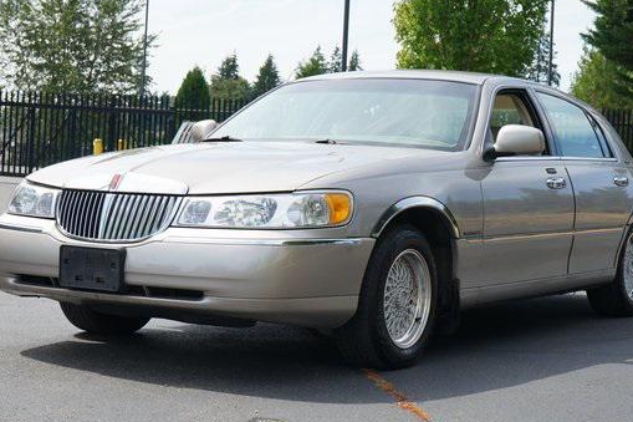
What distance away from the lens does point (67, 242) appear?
629cm

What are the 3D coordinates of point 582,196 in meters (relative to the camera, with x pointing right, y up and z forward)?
(1.75, 0.10, 8.35)

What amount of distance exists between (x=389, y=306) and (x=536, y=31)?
4126cm

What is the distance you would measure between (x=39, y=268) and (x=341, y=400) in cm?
169

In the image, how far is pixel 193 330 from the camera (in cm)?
791

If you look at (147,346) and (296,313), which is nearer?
(296,313)

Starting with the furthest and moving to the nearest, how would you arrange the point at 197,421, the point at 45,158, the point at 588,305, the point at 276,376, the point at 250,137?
the point at 45,158 → the point at 588,305 → the point at 250,137 → the point at 276,376 → the point at 197,421

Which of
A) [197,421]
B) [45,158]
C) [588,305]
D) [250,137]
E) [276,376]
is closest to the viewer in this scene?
[197,421]

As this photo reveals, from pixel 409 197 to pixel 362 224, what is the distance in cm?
46

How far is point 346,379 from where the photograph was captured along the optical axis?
6.42 m

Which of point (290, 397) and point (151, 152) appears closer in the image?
point (290, 397)

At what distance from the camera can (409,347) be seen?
673 centimetres

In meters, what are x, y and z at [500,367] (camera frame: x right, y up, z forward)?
(1.01, -0.86, 6.99)

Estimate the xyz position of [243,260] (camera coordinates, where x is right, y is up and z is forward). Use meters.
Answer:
(-0.34, -0.23, 5.91)

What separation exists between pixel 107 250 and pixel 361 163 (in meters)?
1.35

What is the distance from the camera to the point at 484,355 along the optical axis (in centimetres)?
741

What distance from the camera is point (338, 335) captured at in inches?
256

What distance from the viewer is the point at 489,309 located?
9693 mm

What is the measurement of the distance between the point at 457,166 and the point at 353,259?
118 centimetres

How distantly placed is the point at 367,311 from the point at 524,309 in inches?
147

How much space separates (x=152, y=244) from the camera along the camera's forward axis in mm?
6033

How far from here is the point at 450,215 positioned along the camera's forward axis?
690cm
